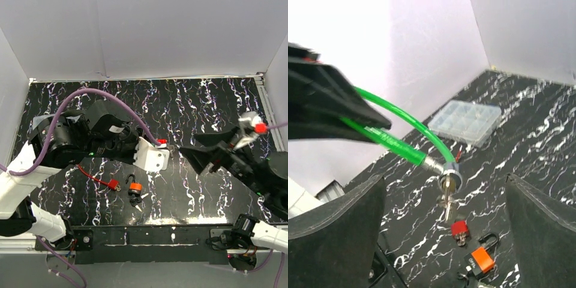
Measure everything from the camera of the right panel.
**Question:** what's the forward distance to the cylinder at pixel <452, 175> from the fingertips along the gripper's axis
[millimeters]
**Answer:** Roughly 39 mm

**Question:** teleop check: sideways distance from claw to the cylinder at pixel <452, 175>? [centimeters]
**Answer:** 1.2 cm to the right

